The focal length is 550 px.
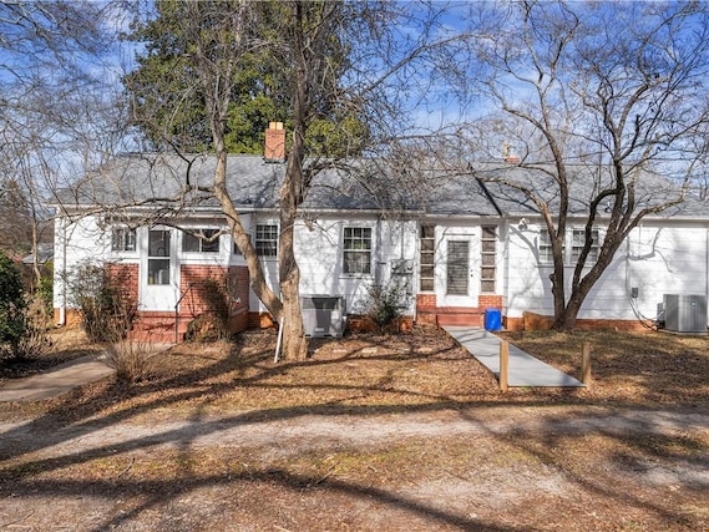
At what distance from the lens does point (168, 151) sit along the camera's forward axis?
9.53m

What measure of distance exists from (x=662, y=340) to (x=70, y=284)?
14010 millimetres

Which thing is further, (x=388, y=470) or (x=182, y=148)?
(x=182, y=148)

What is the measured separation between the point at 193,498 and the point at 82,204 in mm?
10502

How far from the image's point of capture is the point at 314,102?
912cm

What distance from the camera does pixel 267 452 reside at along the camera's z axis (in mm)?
5196

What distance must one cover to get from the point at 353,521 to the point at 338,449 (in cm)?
149

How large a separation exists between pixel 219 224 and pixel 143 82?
4.11 m

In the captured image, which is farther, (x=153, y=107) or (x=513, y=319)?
(x=513, y=319)

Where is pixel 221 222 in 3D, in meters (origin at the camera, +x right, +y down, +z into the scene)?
(-3.08, -1.01, 12.76)

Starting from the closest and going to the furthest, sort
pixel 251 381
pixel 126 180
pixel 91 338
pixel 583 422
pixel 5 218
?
pixel 583 422
pixel 251 381
pixel 91 338
pixel 126 180
pixel 5 218

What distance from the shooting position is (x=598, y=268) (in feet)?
43.8

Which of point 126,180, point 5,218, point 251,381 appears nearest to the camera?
point 251,381

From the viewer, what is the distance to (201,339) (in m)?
12.2

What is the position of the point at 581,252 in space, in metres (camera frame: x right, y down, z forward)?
(5.91, -0.36, 14.32)

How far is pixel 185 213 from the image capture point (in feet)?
33.0

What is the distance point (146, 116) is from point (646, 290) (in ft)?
42.9

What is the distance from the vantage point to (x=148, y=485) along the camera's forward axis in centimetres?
439

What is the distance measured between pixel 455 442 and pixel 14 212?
69.9 ft

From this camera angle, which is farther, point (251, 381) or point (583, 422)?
point (251, 381)

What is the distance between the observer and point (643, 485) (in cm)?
449

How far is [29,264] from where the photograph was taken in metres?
25.2

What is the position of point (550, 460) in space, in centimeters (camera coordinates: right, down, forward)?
(179, 177, 502)
